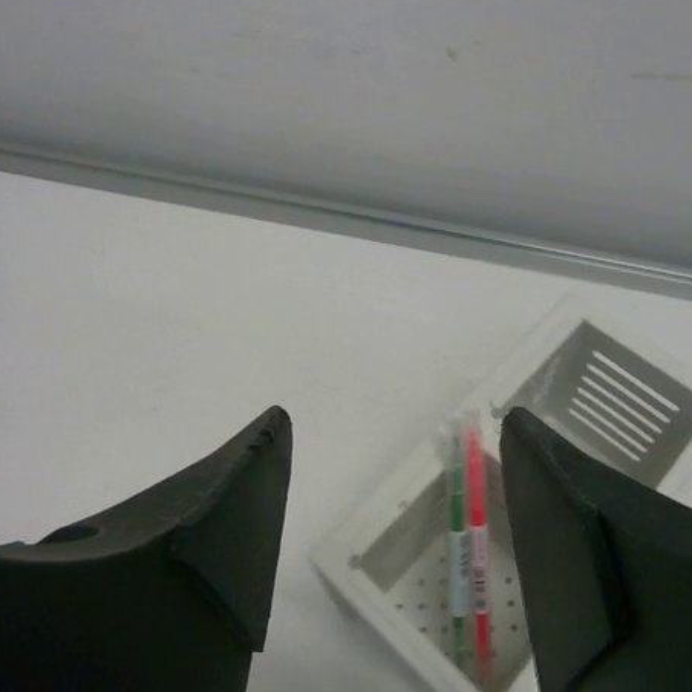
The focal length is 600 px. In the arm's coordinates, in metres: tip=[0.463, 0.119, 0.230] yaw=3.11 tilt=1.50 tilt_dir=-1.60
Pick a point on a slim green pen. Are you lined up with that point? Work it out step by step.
Slim green pen: pixel (460, 553)
Spot straight below the gripper: (412, 626)
Offset right in the picture ≈ 0.023 m
Offset up in the picture ≈ 0.013 m
Picture right, in the arm's axes = (cos(yaw), sin(yaw)) = (cos(3.11), sin(3.11)) = (-1.000, 0.032)
Picture up, in the arm's axes = (-sin(yaw), cos(yaw)) = (-0.032, -1.000)
Move = offset right × picture right + offset up × picture up = 0.023 × (-1.000, 0.032) + 0.013 × (-0.032, -1.000) = (-0.023, -0.012) m
Target = tip + move = (0.463, 0.119) + (-0.023, -0.012) = (0.440, 0.107) m
Distance to move = √((-0.023)² + (-0.012)²) = 0.026 m
Lined up (within 0.02 m)? 0.026 ≥ 0.02, so no
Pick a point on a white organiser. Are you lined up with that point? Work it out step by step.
White organiser: pixel (599, 385)
Spot straight below the gripper: (412, 626)
Offset right in the picture ≈ 0.106 m
Offset up in the picture ≈ 0.104 m
Picture right, in the arm's axes = (cos(yaw), sin(yaw)) = (cos(3.11), sin(3.11)) = (-1.000, 0.032)
Picture up, in the arm's axes = (-sin(yaw), cos(yaw)) = (-0.032, -1.000)
Move = offset right × picture right + offset up × picture up = 0.106 × (-1.000, 0.032) + 0.104 × (-0.032, -1.000) = (-0.109, -0.101) m
Target = tip + move = (0.463, 0.119) + (-0.109, -0.101) = (0.354, 0.018) m
Distance to move = √((-0.109)² + (-0.101)²) = 0.149 m
Lined up (within 0.02 m)? 0.149 ≥ 0.02, so no
